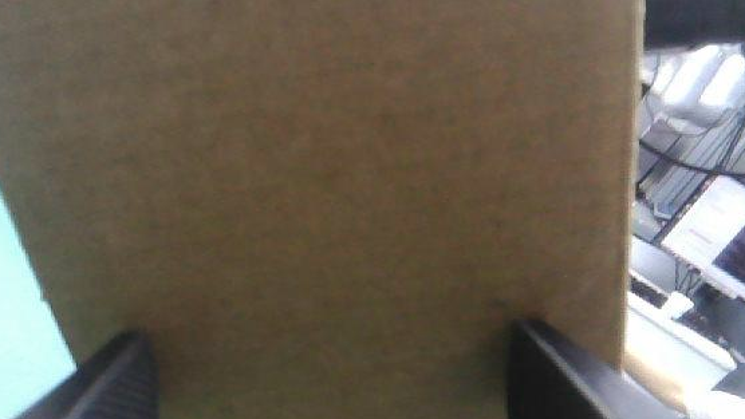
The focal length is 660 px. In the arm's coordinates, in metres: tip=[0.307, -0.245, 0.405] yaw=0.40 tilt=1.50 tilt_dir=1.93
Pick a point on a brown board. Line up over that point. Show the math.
Brown board: pixel (308, 147)
Where the gripper would land: (334, 375)
Gap right in the picture: about -0.024 m
Gap up in the picture: about 0.006 m
Picture right, in the arm's axes = (cos(yaw), sin(yaw)) = (cos(0.40), sin(0.40)) = (0.921, 0.389)
Picture up, in the arm's axes = (-sin(yaw), cos(yaw)) = (-0.389, 0.921)
Move = gap right * picture right + gap up * picture up = -0.024 * (0.921, 0.389) + 0.006 * (-0.389, 0.921) = (-0.024, -0.004) m
New position = tip + move = (0.307, -0.245) + (-0.024, -0.004) = (0.283, -0.249) m
Distance to move = sqrt((-0.024)^2 + (-0.004)^2) = 0.024 m
Lined up already (within 0.02 m)? 0.024 >= 0.02, so no
